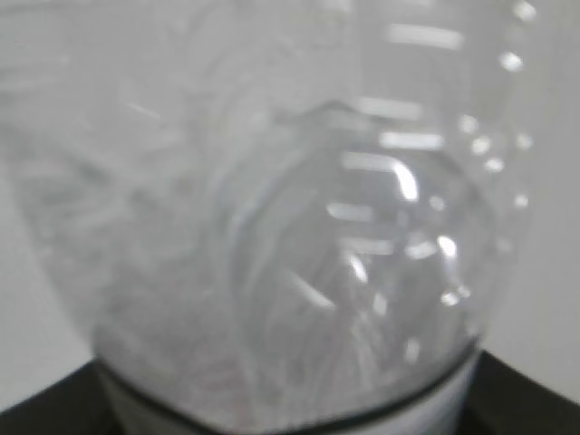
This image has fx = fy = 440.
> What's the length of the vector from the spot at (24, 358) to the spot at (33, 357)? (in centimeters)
The distance is about 0.6 centimeters.
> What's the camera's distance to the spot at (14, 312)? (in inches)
Depth: 8.8 inches.
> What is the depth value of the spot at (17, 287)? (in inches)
Looks like 8.9 inches.
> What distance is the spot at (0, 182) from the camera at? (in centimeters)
It's about 21.9 centimeters away.
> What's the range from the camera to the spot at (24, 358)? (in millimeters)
Looks like 229 millimeters.
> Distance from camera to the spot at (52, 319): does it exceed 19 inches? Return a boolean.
False
